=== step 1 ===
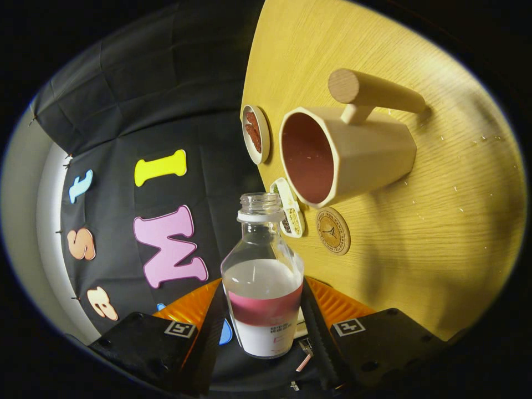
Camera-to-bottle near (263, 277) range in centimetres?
About 10.4 centimeters

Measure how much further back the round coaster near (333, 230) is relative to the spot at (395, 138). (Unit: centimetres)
About 19.1 centimeters

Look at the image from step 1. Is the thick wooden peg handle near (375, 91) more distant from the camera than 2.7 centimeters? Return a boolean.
True

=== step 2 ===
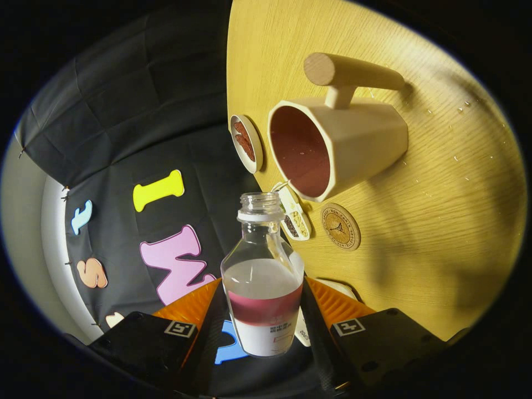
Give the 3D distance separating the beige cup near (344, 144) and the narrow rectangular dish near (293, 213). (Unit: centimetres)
About 34.8 centimeters

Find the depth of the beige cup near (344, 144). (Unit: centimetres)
About 8.6 centimeters

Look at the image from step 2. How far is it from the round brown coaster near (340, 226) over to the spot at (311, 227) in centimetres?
About 11.4 centimeters

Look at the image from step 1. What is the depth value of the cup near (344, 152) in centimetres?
About 8.9 centimeters

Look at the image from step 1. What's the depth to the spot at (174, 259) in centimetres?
About 61.4 centimeters

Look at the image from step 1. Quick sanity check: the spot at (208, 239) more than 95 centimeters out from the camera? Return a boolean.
False

